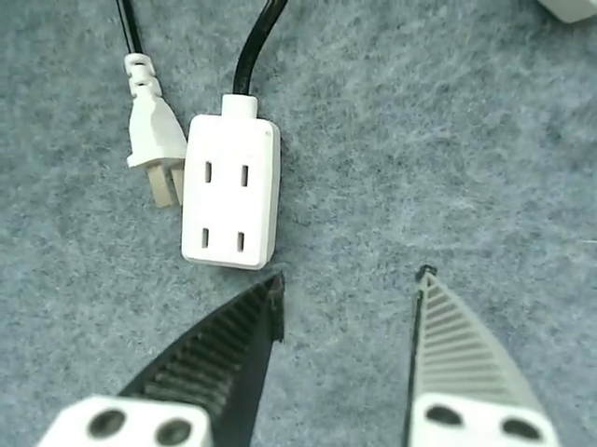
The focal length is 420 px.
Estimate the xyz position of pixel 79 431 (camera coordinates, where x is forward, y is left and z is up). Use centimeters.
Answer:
(7.0, 3.6, -3.5)

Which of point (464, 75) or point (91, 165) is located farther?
point (91, 165)

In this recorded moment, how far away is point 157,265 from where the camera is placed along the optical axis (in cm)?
16.7

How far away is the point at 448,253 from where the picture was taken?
0.491ft

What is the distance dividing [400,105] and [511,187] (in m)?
0.05

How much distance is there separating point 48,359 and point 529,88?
21.5 centimetres

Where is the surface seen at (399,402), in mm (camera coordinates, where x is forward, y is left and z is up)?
(164, -40, -70)

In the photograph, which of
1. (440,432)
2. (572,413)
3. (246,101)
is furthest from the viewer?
(572,413)

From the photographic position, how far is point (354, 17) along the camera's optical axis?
5.42 inches

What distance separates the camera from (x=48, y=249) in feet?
0.57

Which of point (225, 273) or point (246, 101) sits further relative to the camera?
point (225, 273)

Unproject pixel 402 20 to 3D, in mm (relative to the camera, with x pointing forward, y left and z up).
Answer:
(136, -34, 65)

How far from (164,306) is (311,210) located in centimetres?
7.2

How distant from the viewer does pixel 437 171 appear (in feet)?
0.47

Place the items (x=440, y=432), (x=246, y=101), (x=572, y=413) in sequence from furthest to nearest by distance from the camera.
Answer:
(x=572, y=413) → (x=246, y=101) → (x=440, y=432)

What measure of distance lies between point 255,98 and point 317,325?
0.09 meters

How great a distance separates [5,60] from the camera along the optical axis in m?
0.16

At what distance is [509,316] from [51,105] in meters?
0.19

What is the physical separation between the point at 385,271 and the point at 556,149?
0.07 meters

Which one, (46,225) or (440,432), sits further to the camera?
(46,225)

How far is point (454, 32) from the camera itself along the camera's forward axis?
135 millimetres

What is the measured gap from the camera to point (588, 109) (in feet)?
0.44

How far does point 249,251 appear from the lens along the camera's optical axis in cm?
13.8
